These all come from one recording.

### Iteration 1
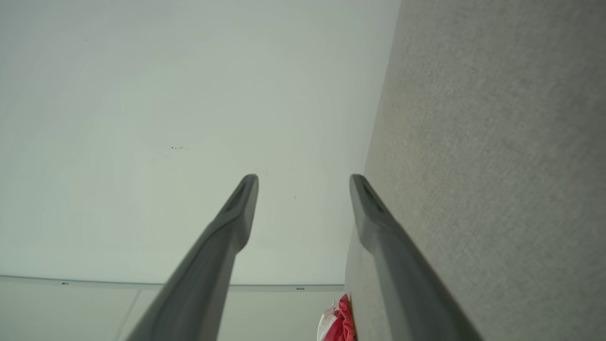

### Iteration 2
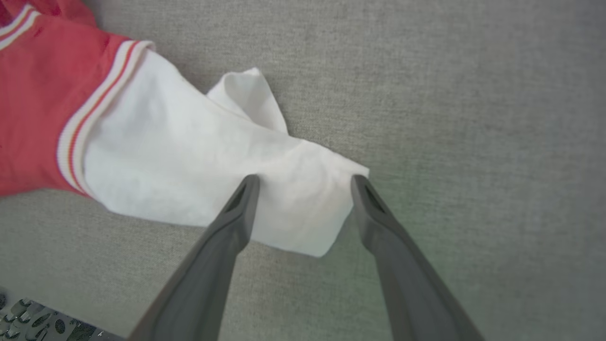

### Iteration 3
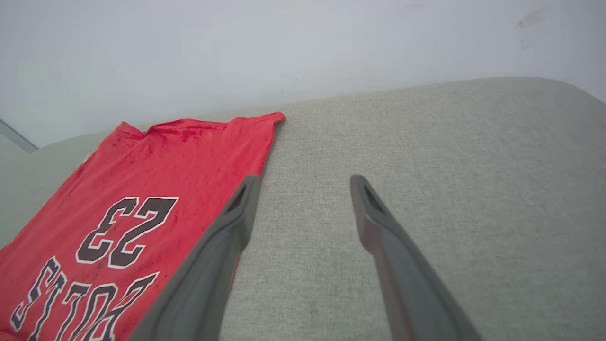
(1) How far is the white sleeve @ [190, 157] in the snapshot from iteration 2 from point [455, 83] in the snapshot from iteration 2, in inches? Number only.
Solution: 5.1
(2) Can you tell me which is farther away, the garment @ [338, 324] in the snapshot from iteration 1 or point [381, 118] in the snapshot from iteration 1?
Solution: garment @ [338, 324] in the snapshot from iteration 1
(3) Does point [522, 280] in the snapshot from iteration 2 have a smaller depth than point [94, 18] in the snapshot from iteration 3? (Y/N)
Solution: Y
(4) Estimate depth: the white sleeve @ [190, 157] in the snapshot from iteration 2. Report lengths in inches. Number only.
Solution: 4.3
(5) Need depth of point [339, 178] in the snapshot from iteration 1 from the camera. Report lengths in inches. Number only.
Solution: 29.0
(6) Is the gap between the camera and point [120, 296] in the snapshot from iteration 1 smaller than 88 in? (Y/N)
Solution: Y
